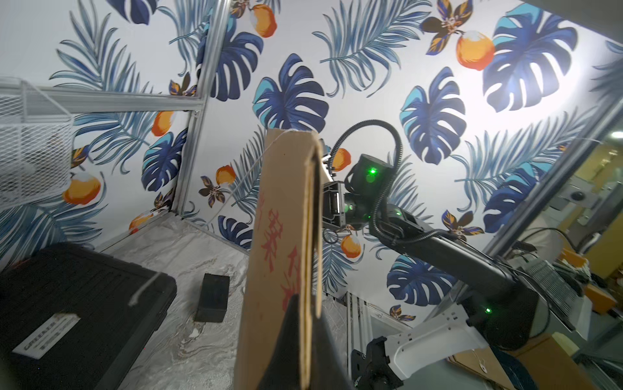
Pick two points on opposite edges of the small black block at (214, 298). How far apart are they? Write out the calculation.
Actual span ≈ 6.9 cm
Edges: (200, 296), (227, 301)
Span in the image = √((227 - 200)² + (301 - 296)²) = 27 px
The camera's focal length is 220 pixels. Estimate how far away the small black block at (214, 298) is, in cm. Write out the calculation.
Distance = focal length × actual span / span in the image = 220 × 6.9 / 27 = 56.2 cm
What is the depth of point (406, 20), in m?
0.567
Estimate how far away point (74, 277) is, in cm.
43.8
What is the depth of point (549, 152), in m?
0.580
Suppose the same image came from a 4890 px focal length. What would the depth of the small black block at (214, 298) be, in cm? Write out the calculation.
Distance = focal length × actual span / span in the image = 4890 × 6.9 / 27 = 1249.7 cm
